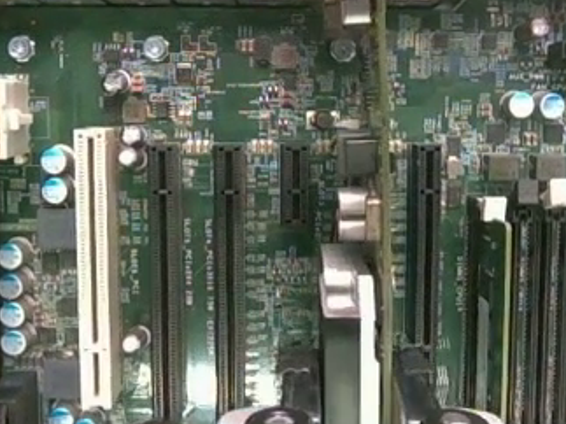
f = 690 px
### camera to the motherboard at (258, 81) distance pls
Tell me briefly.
Maybe 0.22 m.

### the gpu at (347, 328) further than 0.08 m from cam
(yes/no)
yes

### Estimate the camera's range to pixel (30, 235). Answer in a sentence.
The camera is 0.22 m from pixel (30, 235).

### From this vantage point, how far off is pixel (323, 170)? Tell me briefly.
0.22 m.

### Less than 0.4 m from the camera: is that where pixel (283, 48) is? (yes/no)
yes

